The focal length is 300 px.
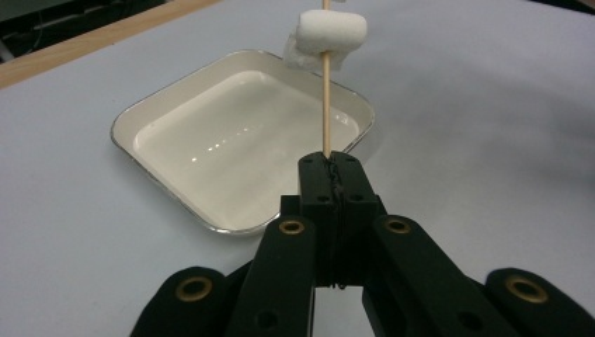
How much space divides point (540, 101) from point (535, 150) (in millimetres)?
68

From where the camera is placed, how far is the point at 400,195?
19.8cm

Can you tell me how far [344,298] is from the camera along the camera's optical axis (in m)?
0.157

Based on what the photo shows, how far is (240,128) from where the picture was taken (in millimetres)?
236

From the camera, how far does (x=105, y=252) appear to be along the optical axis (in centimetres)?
17.4

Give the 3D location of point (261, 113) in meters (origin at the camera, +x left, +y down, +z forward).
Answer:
(0.028, -0.045, 0.248)

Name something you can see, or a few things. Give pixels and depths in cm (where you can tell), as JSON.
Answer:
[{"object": "white tray", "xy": [228, 153], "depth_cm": 22.0}, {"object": "thin wooden skewer", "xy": [326, 106]}, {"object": "white marshmallow", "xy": [331, 32], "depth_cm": 10.7}]

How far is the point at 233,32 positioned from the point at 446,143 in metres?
0.251

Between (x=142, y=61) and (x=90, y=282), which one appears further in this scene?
(x=142, y=61)

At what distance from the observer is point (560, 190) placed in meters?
0.202

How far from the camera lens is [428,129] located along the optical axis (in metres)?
0.238

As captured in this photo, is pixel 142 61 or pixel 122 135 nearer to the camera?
pixel 122 135

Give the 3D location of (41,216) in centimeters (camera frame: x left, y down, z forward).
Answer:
(15.9, 3.0, 18.8)

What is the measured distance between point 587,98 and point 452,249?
0.217m

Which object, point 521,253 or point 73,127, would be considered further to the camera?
point 73,127

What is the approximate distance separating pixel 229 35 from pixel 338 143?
0.196 m

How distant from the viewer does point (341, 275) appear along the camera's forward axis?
8.1 cm

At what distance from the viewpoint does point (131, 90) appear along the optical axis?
0.270m
